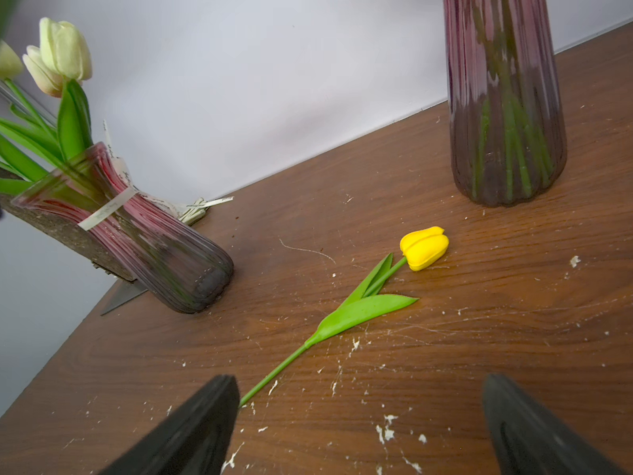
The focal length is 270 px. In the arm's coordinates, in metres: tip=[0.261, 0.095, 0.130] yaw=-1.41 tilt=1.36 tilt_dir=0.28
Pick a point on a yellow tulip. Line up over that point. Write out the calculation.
Yellow tulip: pixel (424, 244)
Going straight down, the gripper lands at: (438, 468)
Error right in the image ~ 0.033 m, after correcting for the viewing angle (in raw pixels, the point is left of the landing spot)
Error up in the image ~ 0.151 m
Image right, in the arm's axes = (cos(yaw), sin(yaw)) = (cos(-1.41), sin(-1.41)) = (0.160, -0.987)
Image up, in the arm's axes = (-sin(yaw), cos(yaw)) = (0.987, 0.160)
Move = error right * image right + error up * image up = 0.033 * (0.160, -0.987) + 0.151 * (0.987, 0.160) = (0.154, -0.008) m
Goal = tip + move = (0.261, 0.095) + (0.154, -0.008) = (0.415, 0.087) m
Length of the move = sqrt(0.154**2 + (-0.008)**2) = 0.154 m
Already lined up (within 0.02 m)? 0.154 >= 0.02, so no
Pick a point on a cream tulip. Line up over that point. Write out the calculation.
Cream tulip: pixel (65, 55)
Going straight down, the gripper lands at: (438, 468)
Error right in the image ~ -0.213 m
Error up in the image ~ 0.254 m
Image right, in the arm's axes = (cos(yaw), sin(yaw)) = (cos(-1.41), sin(-1.41)) = (0.160, -0.987)
Image up, in the arm's axes = (-sin(yaw), cos(yaw)) = (0.987, 0.160)
Move = error right * image right + error up * image up = -0.213 * (0.160, -0.987) + 0.254 * (0.987, 0.160) = (0.217, 0.251) m
Goal = tip + move = (0.261, 0.095) + (0.217, 0.251) = (0.478, 0.346) m
Length of the move = sqrt(0.217**2 + 0.251**2) = 0.332 m
Already lined up (within 0.02 m)? 0.332 >= 0.02, so no
